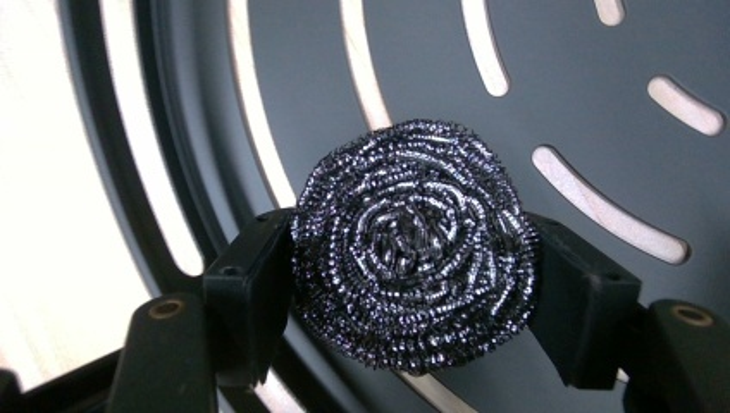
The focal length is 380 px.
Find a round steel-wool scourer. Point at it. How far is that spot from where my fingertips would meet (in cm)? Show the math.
Where the fingertips would meet: pixel (394, 228), depth ≈ 11.2 cm
Round steel-wool scourer: pixel (414, 234), depth ≈ 7.0 cm
Forward = object depth − fingertip depth = 7.0 − 11.2 = -4.2 cm
Right of the fingertips ≈ 0.0 cm
Down from the fingertips ≈ -0.1 cm
Total distance = √(forward² + right² + down²) = √((-4.2)² + 0.0² + (-0.1)²) = 4.2 cm
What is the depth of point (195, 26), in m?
0.133
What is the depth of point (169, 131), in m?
0.135
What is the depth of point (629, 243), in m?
0.118
